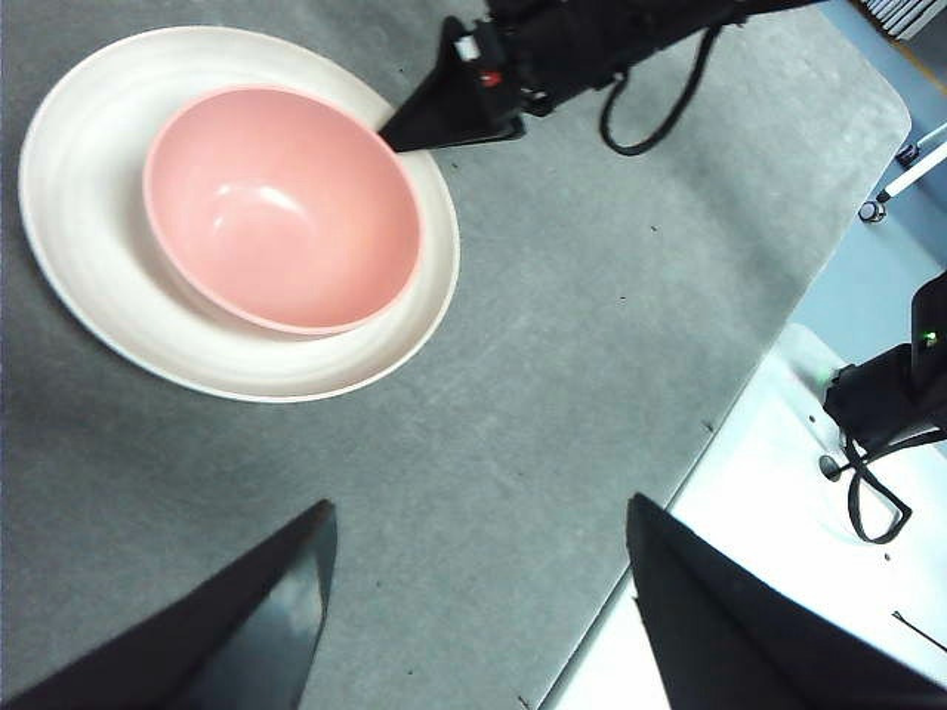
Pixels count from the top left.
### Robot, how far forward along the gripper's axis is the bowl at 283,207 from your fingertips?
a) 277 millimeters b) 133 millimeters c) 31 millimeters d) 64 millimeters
a) 277 millimeters

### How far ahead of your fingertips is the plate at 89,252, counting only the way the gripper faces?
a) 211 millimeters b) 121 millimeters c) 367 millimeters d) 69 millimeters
a) 211 millimeters

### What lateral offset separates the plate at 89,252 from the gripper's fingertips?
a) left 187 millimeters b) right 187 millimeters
a) left 187 millimeters

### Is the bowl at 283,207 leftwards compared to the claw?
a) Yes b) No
a) Yes

